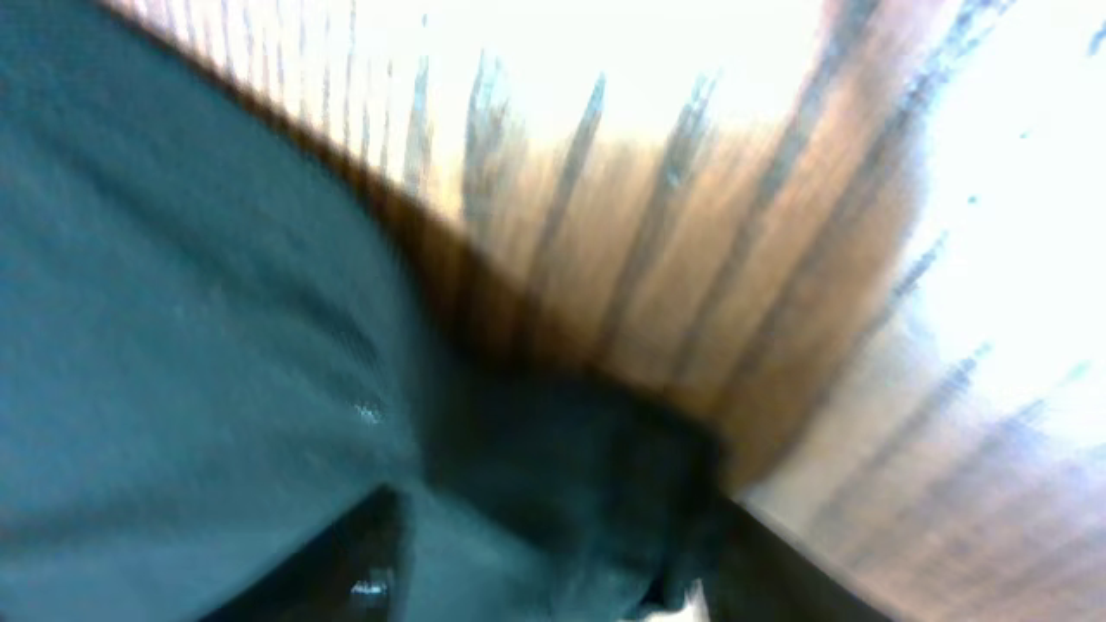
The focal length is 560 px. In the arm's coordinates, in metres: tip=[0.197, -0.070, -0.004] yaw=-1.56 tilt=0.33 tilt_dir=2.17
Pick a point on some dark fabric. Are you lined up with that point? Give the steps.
Dark fabric: pixel (239, 387)
Spot straight below the gripper: (546, 514)
Gap right in the picture ≈ -0.067 m
Gap up in the picture ≈ 0.006 m
Picture right, in the arm's axes = (cos(yaw), sin(yaw)) = (cos(-1.56), sin(-1.56)) = (0.011, -1.000)
Picture up, in the arm's axes = (-sin(yaw), cos(yaw)) = (1.000, 0.011)
Move = gap right × picture right + gap up × picture up = -0.067 × (0.011, -1.000) + 0.006 × (1.000, 0.011) = (0.005, 0.067) m
Target = tip + move = (0.197, -0.070) + (0.005, 0.067) = (0.202, -0.003) m
Distance to move = √(0.005² + 0.067²) = 0.067 m
Lined up (within 0.02 m)? 0.067 ≥ 0.02, so no
